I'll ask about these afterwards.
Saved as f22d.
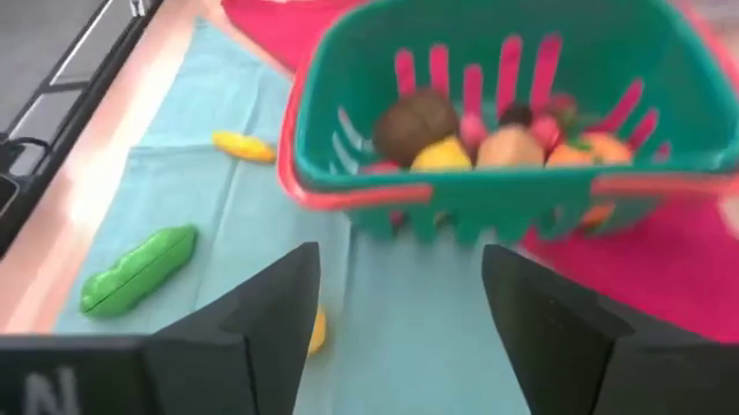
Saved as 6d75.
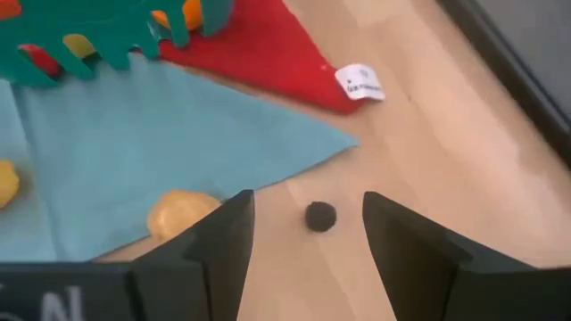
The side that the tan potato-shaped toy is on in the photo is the left.
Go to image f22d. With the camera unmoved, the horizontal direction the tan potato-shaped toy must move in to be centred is left.
